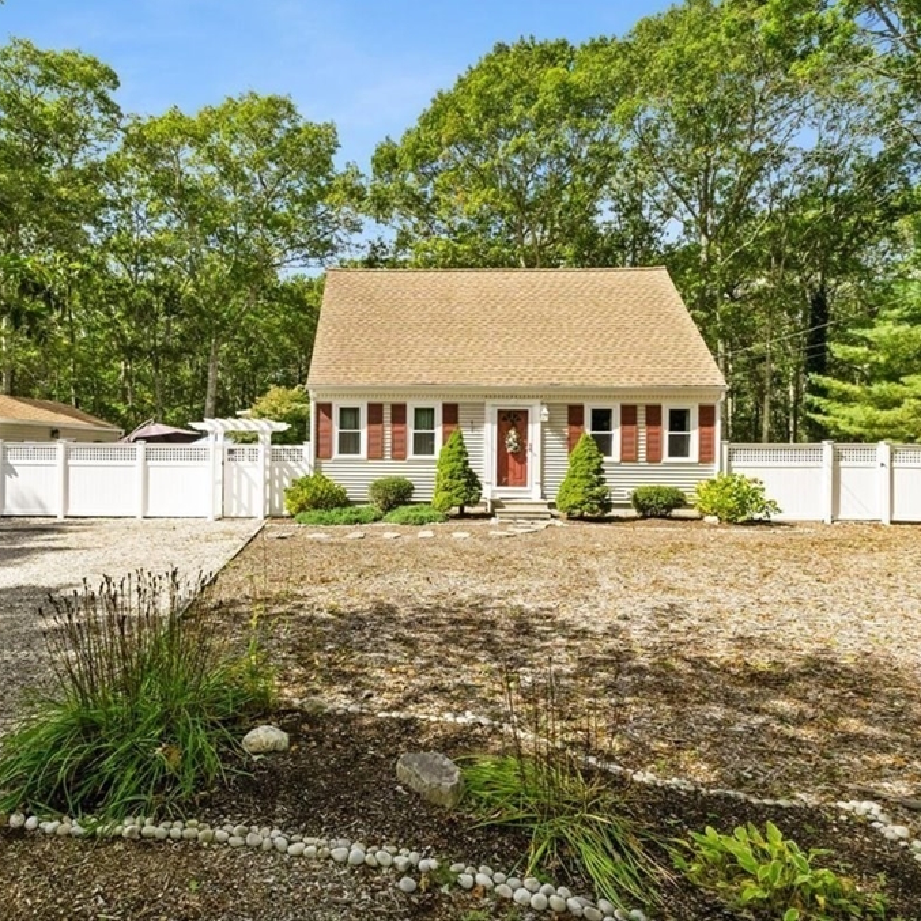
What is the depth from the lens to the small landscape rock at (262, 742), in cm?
335.6
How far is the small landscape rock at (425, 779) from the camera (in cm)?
297.7
